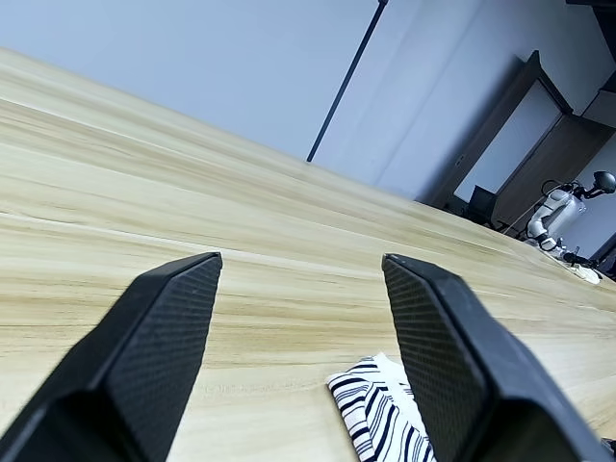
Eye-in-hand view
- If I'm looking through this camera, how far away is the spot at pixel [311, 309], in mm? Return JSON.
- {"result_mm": 309}
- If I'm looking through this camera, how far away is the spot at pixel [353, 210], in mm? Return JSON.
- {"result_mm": 657}
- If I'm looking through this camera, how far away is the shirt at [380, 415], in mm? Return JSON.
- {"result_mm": 236}
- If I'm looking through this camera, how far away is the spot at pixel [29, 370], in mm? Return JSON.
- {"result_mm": 156}
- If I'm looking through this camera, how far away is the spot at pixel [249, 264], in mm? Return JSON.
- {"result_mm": 323}
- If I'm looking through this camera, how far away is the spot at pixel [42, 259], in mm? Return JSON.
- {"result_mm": 214}
